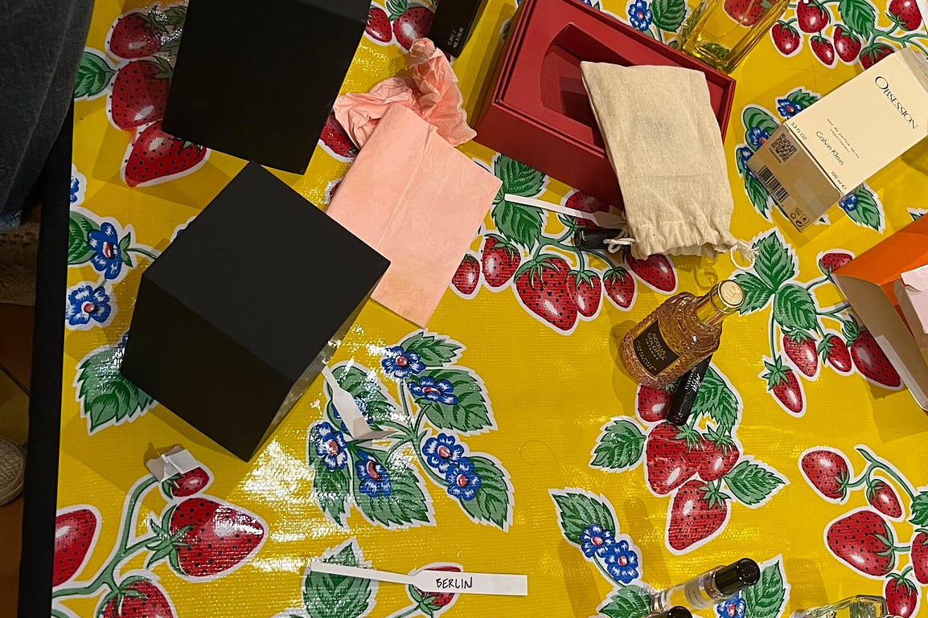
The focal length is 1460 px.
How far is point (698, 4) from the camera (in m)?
0.841
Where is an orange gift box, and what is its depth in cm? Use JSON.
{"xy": [893, 328], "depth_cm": 79.9}
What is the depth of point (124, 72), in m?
0.671
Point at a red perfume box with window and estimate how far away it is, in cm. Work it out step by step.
Location: (559, 96)
Opposite edges: (475, 124), (687, 55)
Apparent size = √((687 − 475)² + (124 − 55)²) = 223 px
Physical size ≈ 11.4 cm
Distance = focal length × physical size / apparent size = 1460 × 11.4 / 223 = 74.6 cm
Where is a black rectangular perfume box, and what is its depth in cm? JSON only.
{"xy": [275, 8], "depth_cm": 60.4}
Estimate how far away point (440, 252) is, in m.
0.703
